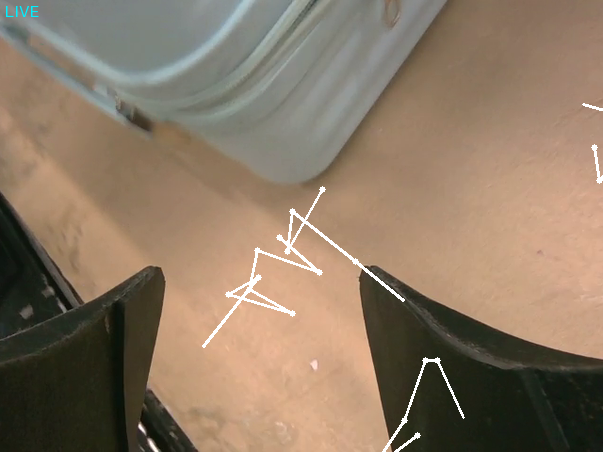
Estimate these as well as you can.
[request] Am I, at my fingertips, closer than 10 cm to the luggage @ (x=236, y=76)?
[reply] yes
